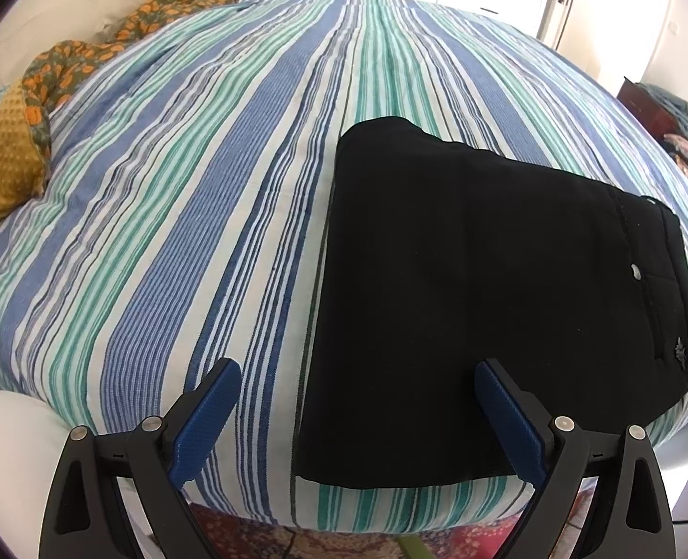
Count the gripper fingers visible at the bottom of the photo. Two
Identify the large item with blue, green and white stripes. It is a striped bedspread covering a bed.
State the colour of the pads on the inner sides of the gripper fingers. Blue
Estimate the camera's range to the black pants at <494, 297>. About 125 millimeters
